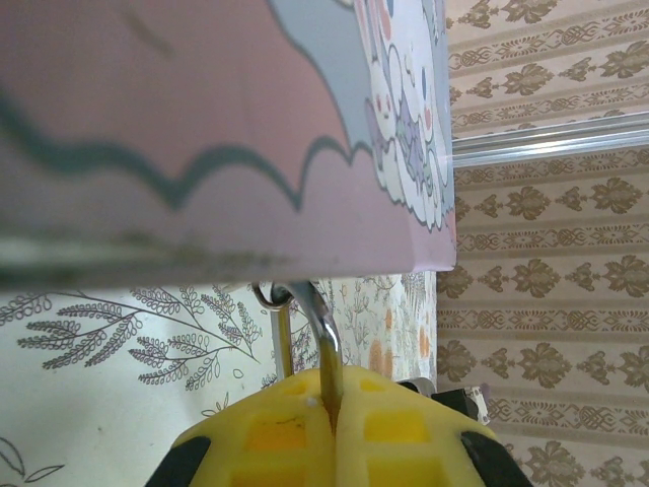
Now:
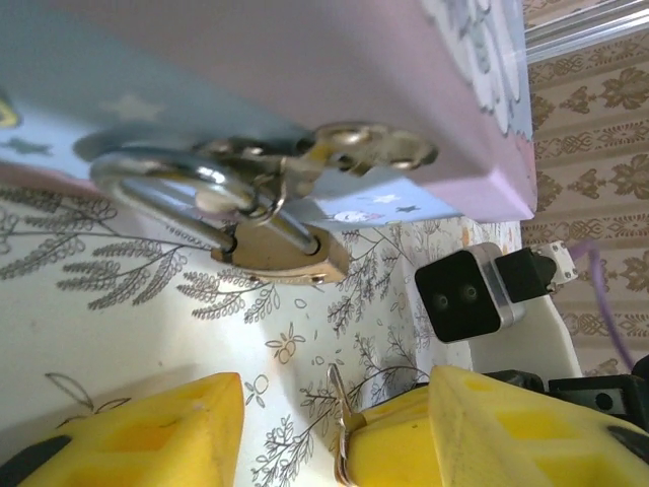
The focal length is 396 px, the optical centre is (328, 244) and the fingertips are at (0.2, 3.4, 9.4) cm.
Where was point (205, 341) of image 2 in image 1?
[146, 407]
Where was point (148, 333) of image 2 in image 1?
[94, 396]
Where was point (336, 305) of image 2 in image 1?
[269, 377]
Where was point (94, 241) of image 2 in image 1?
[61, 301]
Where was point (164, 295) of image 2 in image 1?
[116, 358]
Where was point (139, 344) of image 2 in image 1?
[83, 407]
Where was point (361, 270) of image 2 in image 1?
[295, 344]
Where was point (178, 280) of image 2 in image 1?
[131, 344]
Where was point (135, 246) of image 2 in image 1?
[98, 308]
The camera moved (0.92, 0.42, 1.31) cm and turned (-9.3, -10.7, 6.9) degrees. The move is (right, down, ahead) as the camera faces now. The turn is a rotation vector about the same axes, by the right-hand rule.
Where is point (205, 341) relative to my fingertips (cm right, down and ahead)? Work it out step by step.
Same point in image 1: (146, 407)
Lens distortion: small
Corrected for the turn = (146, 407) rotated by (9.3, 10.7, -6.9) degrees = (251, 343)
Shift in x = 251 - 205 = 46 px
Pixels from centre = 251 - 328 = -77 px
Depth = (focal length * move right - pixels from centre * move ahead) / shift = (396 * 0.92 - (-77) * 1.31) / 46 = (364.32 - (-100.87)) / 46 = 465.19 / 46 = 10.1 cm
Right of the camera = (x - centre x) * depth / focal length = (205 - 328) * 10.1 / 396 = -3.1 cm
Down from the camera = (y - centre y) * depth / focal length = (341 - 244) * 10.1 / 396 = 2.5 cm
Offset = (right, down, depth) - fingertips = (-3.1, 2.5, 10.1) - (0.2, 3.4, 9.4) = (-3.3, -0.9, 0.7) cm
Is that point where the fingertips would close? maybe
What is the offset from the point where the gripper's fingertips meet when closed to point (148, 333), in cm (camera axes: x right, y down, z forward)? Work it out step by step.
Same point in image 1: (94, 396)
Lens distortion: small
Corrected for the turn = (94, 396) rotated by (9.3, 10.7, -6.9) degrees = (206, 336)
Shift in x = 206 - 148 = 58 px
Pixels from centre = 206 - 328 = -122 px
Depth = (focal length * move right - pixels from centre * move ahead) / shift = (396 * 0.92 - (-122) * 1.31) / 58 = (364.32 - (-159.82)) / 58 = 524.14 / 58 = 9.0 cm
Right of the camera = (x - centre x) * depth / focal length = (148 - 328) * 9.0 / 396 = -4.1 cm
Down from the camera = (y - centre y) * depth / focal length = (333 - 244) * 9.0 / 396 = 2.0 cm
Offset = (right, down, depth) - fingertips = (-4.1, 2.0, 9.0) - (0.2, 3.4, 9.4) = (-4.3, -1.4, -0.4) cm
Is that point where the fingertips would close? maybe
